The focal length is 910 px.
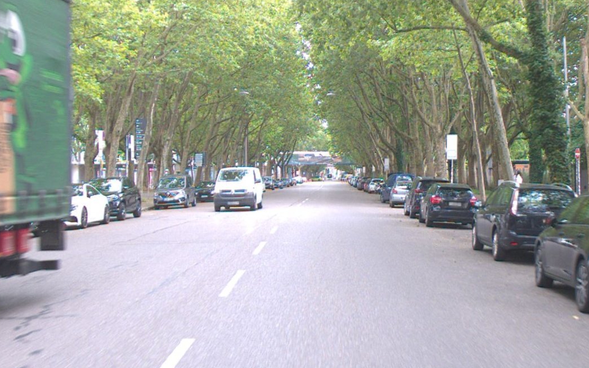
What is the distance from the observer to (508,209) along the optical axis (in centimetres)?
1713

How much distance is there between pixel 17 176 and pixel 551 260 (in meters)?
7.44

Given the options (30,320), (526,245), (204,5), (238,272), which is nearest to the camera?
(30,320)

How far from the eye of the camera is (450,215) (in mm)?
29508

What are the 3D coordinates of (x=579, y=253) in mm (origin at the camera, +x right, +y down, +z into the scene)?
(3631, 838, 11372)

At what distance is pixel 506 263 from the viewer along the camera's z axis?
16730 millimetres

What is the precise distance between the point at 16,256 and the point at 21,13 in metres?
3.06

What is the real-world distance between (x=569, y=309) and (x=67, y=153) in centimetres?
658

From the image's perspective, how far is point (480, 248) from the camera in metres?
20.3

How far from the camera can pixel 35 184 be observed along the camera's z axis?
10705mm

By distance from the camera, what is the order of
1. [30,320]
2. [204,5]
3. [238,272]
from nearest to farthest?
[30,320] → [238,272] → [204,5]

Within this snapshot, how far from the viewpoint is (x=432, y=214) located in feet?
97.0

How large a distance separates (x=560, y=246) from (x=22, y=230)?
23.2ft

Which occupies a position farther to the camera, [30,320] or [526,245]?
[526,245]

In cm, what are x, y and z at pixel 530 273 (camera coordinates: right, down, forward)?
(396, 144, 1507)

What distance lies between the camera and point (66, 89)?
38.7 ft

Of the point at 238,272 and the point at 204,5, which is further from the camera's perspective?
the point at 204,5

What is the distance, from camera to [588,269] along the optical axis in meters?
10.9

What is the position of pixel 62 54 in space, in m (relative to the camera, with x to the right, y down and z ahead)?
(-2.93, -1.56, 11.68)

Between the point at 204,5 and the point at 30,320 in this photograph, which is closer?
the point at 30,320

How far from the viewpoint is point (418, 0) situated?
35197 millimetres

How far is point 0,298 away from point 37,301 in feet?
4.47

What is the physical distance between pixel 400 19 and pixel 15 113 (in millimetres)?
28864
